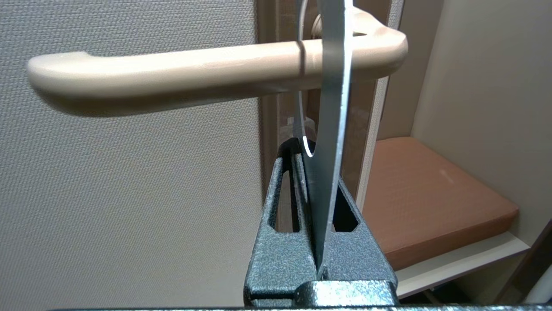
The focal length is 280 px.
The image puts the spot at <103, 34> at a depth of 0.139 metres.
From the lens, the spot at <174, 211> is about 0.201 metres away.
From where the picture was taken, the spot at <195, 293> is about 0.250 metres away.
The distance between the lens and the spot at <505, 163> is 0.742 metres.
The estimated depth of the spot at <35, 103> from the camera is 0.141 metres.
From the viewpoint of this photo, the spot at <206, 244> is 0.227 metres away.
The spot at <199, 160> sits 0.187 metres from the camera.
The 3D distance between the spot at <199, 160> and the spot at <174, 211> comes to 0.044 metres.
